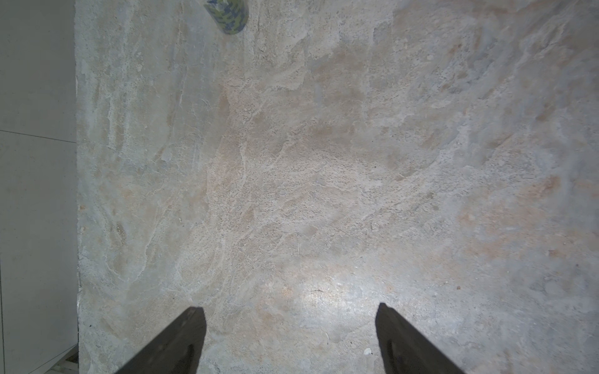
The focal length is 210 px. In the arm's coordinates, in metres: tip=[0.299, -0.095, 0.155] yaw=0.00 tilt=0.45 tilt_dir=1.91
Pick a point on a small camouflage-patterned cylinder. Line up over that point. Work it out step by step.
Small camouflage-patterned cylinder: pixel (236, 18)
Where the gripper would land: (312, 235)
Offset right in the image ≈ -0.080 m
Offset up in the image ≈ 0.216 m
Image right, in the arm's axes = (cos(yaw), sin(yaw)) = (cos(0.00), sin(0.00)) = (1.000, 0.000)
Image up, in the arm's axes = (-sin(yaw), cos(yaw)) = (0.000, 1.000)
Move = offset right × image right + offset up × image up = -0.080 × (1.000, 0.000) + 0.216 × (0.000, 1.000) = (-0.080, 0.216) m
New position = tip + move = (0.299, -0.095) + (-0.080, 0.216) = (0.219, 0.121) m
Distance to move = √((-0.080)² + 0.216²) = 0.230 m
Lined up before moving (within 0.02 m)? 0.230 ≥ 0.02, so no
